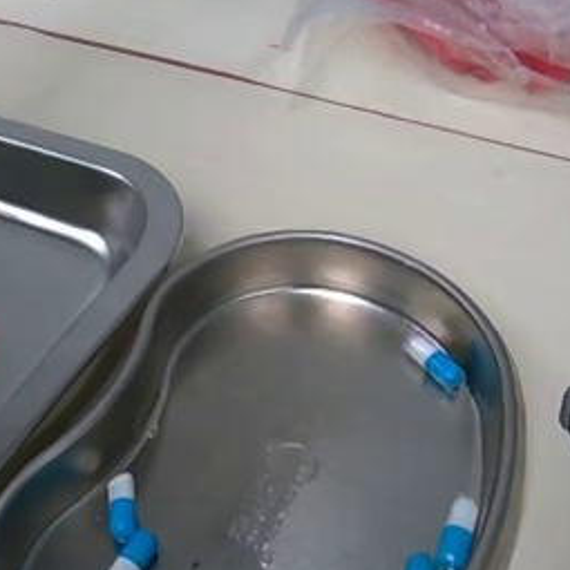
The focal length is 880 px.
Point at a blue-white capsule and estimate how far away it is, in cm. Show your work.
Pixel: (421, 345)
Edge pixels: (410, 335), (460, 390)
Apparent size = sqrt((460 - 410)^2 + (390 - 335)^2) = 74 px
Real size: about 2.3 cm
Depth = focal length * real size / apparent size = 880 * 2.3 / 74 = 27.4 cm
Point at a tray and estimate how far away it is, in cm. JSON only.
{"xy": [298, 461], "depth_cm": 24.7}
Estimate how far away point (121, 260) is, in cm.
30.7
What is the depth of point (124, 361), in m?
0.250
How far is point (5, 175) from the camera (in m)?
0.333
